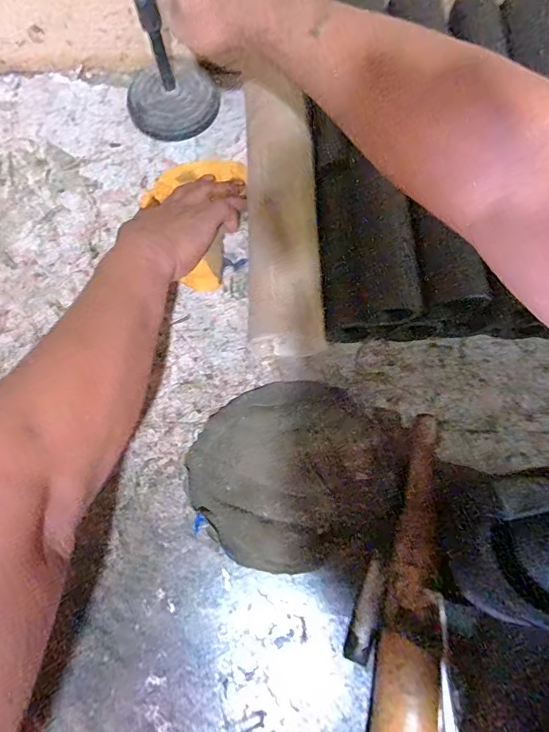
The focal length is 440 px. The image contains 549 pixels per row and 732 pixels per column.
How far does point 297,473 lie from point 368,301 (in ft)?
0.63

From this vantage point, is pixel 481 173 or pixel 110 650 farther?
pixel 110 650

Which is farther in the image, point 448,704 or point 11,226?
point 11,226

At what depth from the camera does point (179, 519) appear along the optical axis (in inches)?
15.54

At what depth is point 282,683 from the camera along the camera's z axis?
1.161 ft

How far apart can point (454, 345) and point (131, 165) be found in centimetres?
42.2

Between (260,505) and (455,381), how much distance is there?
0.23 metres

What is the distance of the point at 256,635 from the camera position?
14.36 inches

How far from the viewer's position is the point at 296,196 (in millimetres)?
428

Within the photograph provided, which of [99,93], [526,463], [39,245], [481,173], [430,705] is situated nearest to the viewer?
[481,173]

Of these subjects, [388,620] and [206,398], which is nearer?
[388,620]

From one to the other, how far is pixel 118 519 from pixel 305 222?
323 mm

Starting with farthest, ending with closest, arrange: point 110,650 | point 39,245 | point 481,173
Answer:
point 39,245 > point 110,650 > point 481,173

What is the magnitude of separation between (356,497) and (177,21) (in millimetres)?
424

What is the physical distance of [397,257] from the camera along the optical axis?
0.46 m

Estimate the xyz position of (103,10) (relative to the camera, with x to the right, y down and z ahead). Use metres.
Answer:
(-0.196, -0.406, 0.506)

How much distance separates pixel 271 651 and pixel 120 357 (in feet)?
0.87

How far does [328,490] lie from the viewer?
38.7 centimetres

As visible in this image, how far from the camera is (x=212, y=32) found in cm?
34.7

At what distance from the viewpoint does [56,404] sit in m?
0.27

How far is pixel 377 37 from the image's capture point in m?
0.25

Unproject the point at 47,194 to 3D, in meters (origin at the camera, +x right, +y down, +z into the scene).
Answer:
(-0.264, -0.200, 0.517)

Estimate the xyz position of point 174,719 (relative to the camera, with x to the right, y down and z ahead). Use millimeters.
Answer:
(-78, 276, 347)
